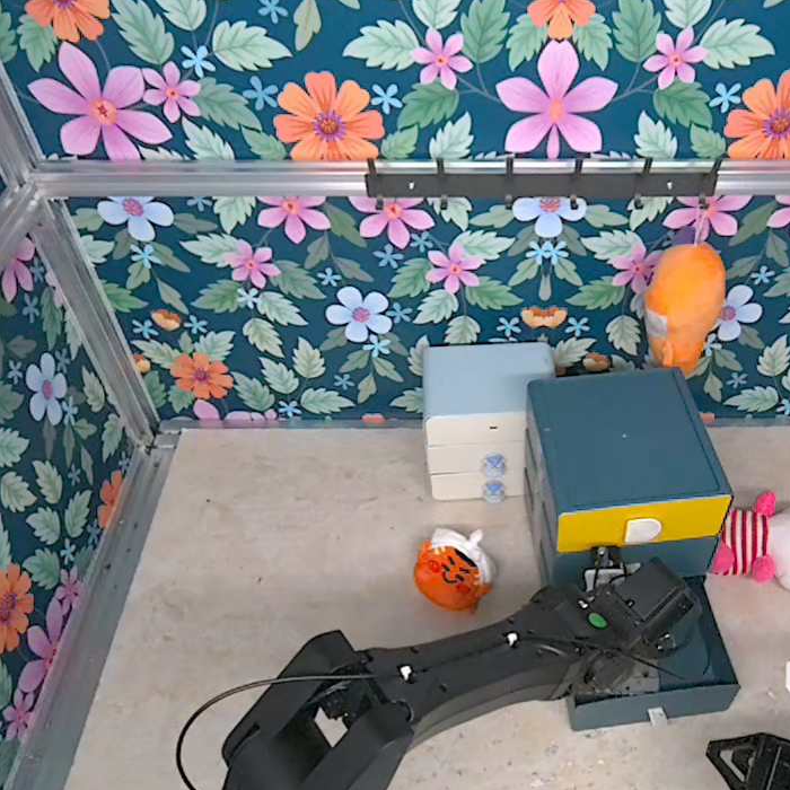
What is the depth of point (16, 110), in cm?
89.9
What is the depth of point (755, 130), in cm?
92.5
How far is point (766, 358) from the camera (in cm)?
118.5
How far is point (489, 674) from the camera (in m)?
0.573
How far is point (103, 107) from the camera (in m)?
0.905
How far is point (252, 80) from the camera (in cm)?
88.0
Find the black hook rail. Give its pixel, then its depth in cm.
(440, 184), 93.8 cm
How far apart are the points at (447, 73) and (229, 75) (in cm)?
23.0
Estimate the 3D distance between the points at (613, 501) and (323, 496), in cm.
47.8
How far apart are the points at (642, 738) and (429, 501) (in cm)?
42.0
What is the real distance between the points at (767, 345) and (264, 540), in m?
0.746
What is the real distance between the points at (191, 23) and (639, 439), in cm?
62.9
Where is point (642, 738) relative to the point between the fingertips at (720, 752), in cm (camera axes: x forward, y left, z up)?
14.7, 4.7, -3.0
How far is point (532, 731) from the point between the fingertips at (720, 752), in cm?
22.6
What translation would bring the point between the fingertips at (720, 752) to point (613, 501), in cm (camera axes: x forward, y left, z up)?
6.3, 9.2, 23.5
